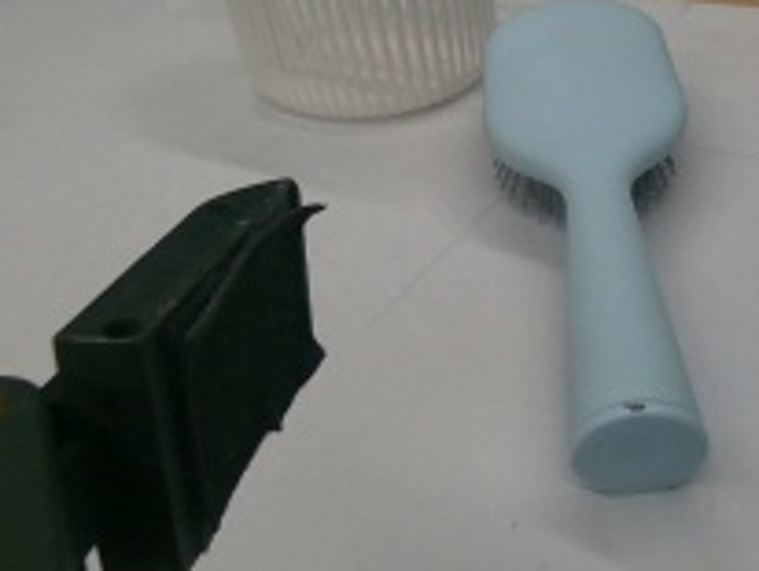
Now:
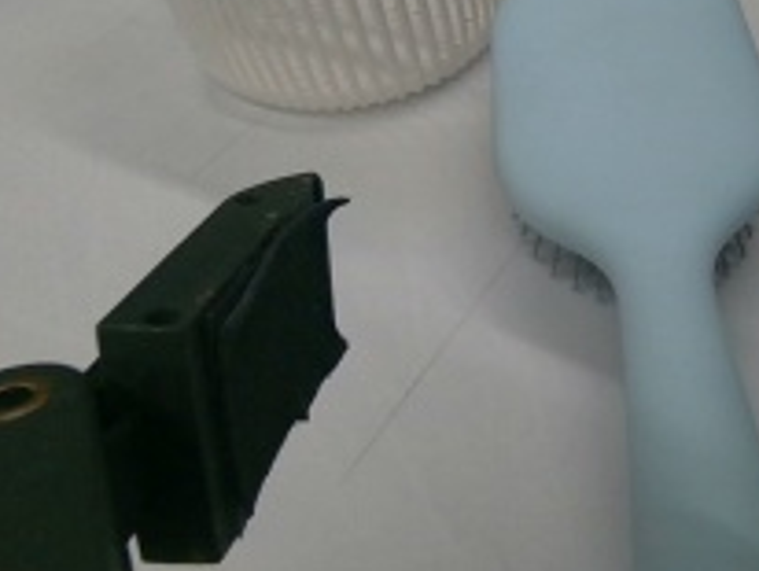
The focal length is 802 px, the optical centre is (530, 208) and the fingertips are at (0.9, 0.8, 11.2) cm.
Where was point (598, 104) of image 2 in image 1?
[557, 87]
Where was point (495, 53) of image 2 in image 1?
[486, 67]
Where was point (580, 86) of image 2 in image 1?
[545, 78]
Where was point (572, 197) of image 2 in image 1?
[536, 142]
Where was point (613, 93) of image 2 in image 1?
[568, 81]
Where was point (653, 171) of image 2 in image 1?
[593, 125]
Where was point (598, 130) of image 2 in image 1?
[556, 102]
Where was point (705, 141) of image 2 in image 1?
[630, 108]
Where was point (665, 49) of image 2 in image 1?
[606, 55]
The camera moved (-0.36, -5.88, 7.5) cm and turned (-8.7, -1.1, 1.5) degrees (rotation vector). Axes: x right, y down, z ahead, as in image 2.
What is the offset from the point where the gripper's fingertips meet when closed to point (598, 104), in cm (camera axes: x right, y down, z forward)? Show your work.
Same point in image 1: (557, 87)
Lens distortion: small
Corrected for the turn = (557, 87) rotated by (8.7, 1.1, -1.5) degrees = (569, -43)
Parallax in y = -43 - 104 = -147 px
Pixels from centre = -43 - 208 = -251 px
Depth = (focal length × move down - pixels from centre × move ahead) / parallax = (802 × (-5.88) - (-251) × 7.5) / (-147) = (-4715.76 - (-1882.5)) / (-147) = -2833.26 / (-147) = 19.3 cm
Right of the camera = (x - centre x) × depth / focal length = (598 - 530) × 19.3 / 802 = 1.6 cm
Down from the camera = (y - centre y) × depth / focal length = (104 - 208) × 19.3 / 802 = -2.5 cm
From the fingertips = (right, down, depth) - fingertips = (1.6, -2.5, 19.3) - (0.9, 0.8, 11.2) = (0.7, -3.3, 8.1) cm
Between the fingers? no
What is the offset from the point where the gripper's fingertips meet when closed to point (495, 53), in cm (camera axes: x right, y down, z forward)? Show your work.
Same point in image 1: (486, 67)
Lens distortion: small
Corrected for the turn = (486, 67) rotated by (8.7, 1.1, -1.5) degrees = (495, -62)
Parallax in y = -62 - 53 = -115 px
Pixels from centre = -62 - 208 = -270 px
Depth = (focal length × move down - pixels from centre × move ahead) / parallax = (802 × (-5.88) - (-270) × 7.5) / (-115) = (-4715.76 - (-2025)) / (-115) = -2690.76 / (-115) = 23.4 cm
Right of the camera = (x - centre x) × depth / focal length = (495 - 530) × 23.4 / 802 = -1.0 cm
Down from the camera = (y - centre y) × depth / focal length = (53 - 208) × 23.4 / 802 = -4.5 cm
From the fingertips = (right, down, depth) - fingertips = (-1.0, -4.5, 23.4) - (0.9, 0.8, 11.2) = (-1.9, -5.3, 12.2) cm
Between the fingers? no
